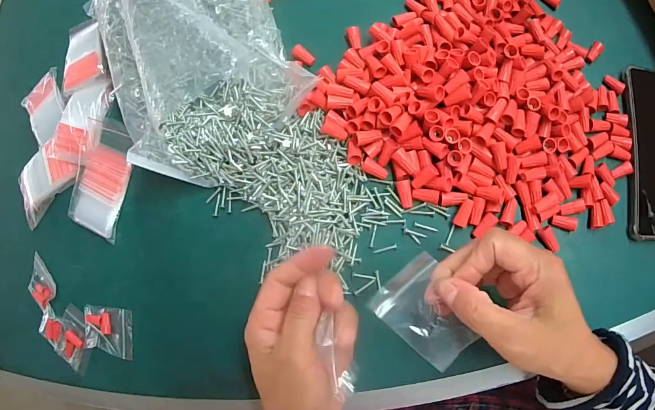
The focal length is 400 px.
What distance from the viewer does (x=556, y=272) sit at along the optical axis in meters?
0.20

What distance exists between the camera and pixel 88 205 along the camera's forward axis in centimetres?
36.7

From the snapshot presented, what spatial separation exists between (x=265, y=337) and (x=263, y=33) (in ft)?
0.82

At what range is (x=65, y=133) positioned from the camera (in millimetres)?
373

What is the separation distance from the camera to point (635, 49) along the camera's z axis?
0.30 m

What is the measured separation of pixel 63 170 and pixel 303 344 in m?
0.33

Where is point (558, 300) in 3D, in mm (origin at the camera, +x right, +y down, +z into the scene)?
(131, 59, 200)

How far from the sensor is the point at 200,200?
1.172 ft

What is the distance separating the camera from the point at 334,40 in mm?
355

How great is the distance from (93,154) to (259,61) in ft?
0.68

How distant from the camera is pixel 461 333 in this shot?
0.802 feet

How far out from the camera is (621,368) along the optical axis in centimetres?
20.7

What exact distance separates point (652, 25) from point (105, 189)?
60.2cm

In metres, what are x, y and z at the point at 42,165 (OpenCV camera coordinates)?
(-0.334, -0.034, 0.382)

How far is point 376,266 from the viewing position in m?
0.32

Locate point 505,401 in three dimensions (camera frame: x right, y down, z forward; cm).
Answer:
(16.3, 19.4, 32.6)
